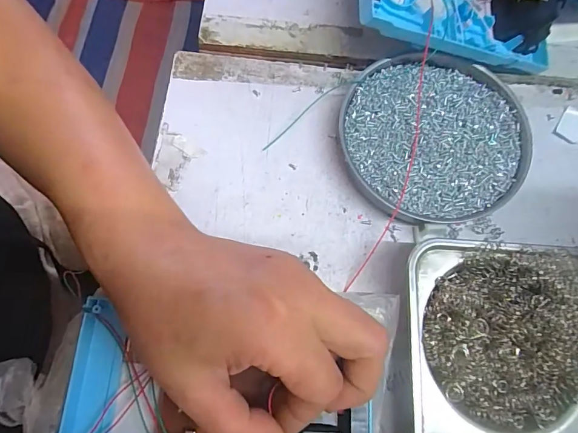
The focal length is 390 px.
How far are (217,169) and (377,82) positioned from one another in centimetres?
13.9

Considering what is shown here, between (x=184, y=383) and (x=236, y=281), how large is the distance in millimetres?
48

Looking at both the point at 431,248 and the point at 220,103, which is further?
the point at 220,103

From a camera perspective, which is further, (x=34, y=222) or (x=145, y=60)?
(x=145, y=60)

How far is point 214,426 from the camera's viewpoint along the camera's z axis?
0.17m

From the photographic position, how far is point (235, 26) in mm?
321

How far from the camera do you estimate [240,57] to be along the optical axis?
1.062 feet

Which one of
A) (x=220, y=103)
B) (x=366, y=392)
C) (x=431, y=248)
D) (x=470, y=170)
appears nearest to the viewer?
(x=366, y=392)

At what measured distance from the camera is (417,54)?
11.90 inches

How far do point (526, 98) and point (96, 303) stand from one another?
35.6cm

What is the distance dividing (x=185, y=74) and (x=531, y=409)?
0.33 metres

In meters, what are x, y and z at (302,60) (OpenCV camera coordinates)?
(0.011, -0.129, 0.322)

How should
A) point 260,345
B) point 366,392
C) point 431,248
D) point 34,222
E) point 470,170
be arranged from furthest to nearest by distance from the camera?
point 34,222
point 470,170
point 431,248
point 366,392
point 260,345

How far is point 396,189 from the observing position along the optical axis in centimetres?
28.5

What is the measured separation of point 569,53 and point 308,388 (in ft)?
1.16

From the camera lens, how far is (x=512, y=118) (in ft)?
0.96

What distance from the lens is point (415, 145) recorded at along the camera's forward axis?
297mm

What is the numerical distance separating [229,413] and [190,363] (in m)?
0.03

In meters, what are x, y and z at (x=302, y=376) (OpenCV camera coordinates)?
(0.005, 0.065, 0.158)

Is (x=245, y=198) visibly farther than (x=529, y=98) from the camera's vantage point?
No

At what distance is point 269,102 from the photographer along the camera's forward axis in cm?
31.4

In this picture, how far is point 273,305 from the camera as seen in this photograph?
15.6cm

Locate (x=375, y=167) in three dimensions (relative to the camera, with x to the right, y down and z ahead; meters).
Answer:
(0.065, -0.037, 0.292)
